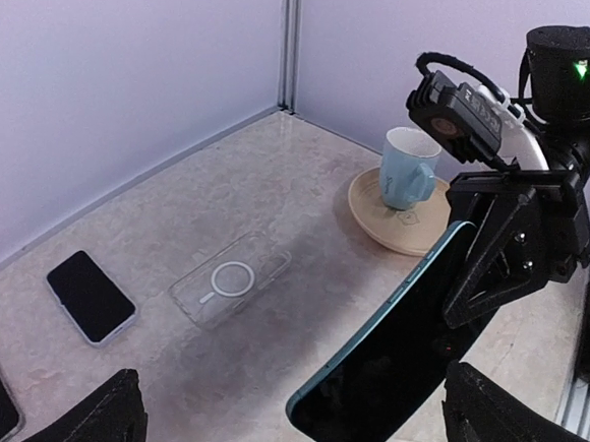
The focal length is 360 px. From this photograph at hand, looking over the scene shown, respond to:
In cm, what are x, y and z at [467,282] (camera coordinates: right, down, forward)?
(9.1, 3.3, 17.3)

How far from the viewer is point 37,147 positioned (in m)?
0.419

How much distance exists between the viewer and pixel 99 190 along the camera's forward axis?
1.794 ft

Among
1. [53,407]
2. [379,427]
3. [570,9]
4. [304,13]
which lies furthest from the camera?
[304,13]

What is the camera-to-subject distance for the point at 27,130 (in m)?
0.395

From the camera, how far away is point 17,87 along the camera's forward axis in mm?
353

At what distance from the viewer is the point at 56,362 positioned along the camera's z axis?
333 millimetres

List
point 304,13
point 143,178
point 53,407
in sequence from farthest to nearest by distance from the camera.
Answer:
1. point 304,13
2. point 143,178
3. point 53,407

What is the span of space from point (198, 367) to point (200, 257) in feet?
0.516

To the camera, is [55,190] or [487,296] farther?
[55,190]

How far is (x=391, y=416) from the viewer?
17.6 centimetres

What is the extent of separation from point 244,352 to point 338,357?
23.2 cm

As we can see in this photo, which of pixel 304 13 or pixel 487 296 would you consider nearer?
pixel 487 296

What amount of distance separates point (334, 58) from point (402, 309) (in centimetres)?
66.9

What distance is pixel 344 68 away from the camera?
0.713m

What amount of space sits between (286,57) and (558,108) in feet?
2.228

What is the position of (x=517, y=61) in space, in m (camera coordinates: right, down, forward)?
(0.367, -0.260, 0.472)

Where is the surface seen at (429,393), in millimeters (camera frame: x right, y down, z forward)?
(79, 101, 183)

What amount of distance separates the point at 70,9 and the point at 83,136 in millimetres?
197

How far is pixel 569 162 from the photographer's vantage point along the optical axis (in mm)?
191

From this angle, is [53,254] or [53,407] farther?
[53,254]

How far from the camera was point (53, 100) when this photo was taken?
0.407 metres
